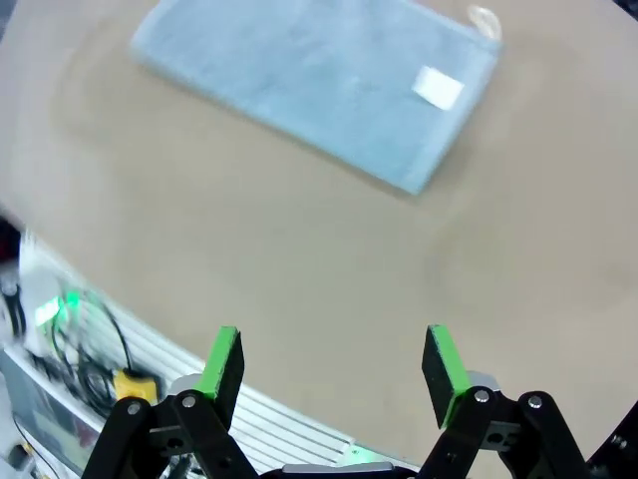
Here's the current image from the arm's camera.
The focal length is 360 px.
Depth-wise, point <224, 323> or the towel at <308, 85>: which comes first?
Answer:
The towel at <308, 85> is closer.
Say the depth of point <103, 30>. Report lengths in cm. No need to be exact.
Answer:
35 cm or so.
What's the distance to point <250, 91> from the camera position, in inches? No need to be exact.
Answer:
Around 13 in.
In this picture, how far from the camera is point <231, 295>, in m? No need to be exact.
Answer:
Approximately 0.39 m.
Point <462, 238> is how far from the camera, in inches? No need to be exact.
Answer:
I'd estimate 13 in.
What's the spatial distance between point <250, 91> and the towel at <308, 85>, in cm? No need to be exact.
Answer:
It's about 6 cm.
